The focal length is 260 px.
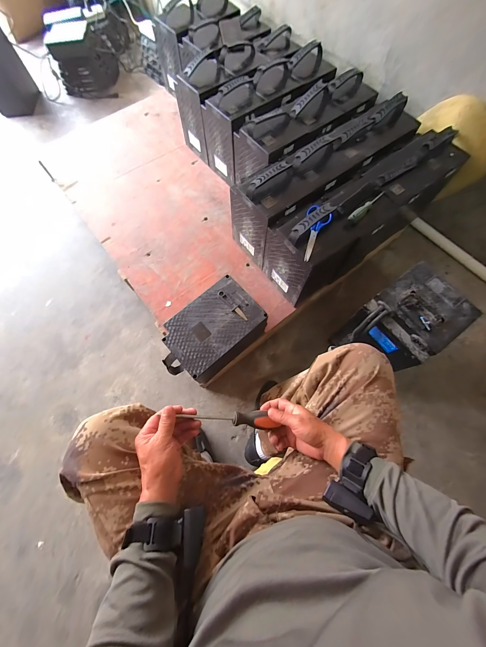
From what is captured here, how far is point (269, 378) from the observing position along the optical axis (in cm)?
92.9

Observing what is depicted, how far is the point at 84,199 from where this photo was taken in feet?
3.357

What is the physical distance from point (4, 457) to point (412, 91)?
1793 millimetres

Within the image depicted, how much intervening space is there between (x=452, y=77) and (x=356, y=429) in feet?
3.422

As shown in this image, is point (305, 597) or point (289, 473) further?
point (289, 473)

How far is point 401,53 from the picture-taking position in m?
0.808

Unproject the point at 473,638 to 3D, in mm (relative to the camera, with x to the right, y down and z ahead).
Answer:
(144, 198, 161)

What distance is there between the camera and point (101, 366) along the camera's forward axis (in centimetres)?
92.2

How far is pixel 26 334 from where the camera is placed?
3.175 feet

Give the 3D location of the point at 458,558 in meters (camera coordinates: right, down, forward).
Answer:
(0.239, 0.261, 0.286)

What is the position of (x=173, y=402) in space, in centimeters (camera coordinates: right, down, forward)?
(-24.1, 27.2, 88.9)

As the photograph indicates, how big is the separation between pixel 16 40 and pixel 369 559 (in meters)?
2.610

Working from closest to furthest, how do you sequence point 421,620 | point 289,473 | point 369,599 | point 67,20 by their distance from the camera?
point 421,620 < point 369,599 < point 289,473 < point 67,20

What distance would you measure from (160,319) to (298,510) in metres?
0.662

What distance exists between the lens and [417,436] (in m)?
0.844

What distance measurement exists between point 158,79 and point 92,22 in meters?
0.378

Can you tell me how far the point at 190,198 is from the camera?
104.0 cm

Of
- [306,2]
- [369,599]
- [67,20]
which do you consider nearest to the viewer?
[369,599]

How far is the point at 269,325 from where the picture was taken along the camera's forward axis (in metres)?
0.868

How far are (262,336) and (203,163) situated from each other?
78.6 cm

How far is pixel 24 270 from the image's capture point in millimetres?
1044

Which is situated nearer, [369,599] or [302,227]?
[369,599]

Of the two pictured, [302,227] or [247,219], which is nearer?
[302,227]
